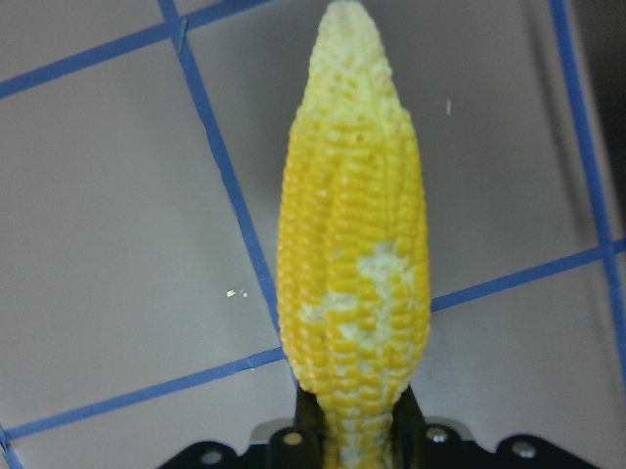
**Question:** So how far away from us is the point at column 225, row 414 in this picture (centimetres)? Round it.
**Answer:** 36 cm

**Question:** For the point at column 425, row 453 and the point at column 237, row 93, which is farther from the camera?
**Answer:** the point at column 237, row 93

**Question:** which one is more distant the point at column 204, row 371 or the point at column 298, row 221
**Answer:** the point at column 204, row 371

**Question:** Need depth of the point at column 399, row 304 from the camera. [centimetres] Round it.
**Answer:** 11 cm

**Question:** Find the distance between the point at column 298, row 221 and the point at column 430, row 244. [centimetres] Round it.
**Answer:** 23 cm

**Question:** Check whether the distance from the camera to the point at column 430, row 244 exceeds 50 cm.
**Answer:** no

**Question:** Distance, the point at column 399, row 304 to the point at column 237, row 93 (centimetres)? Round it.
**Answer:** 24 cm

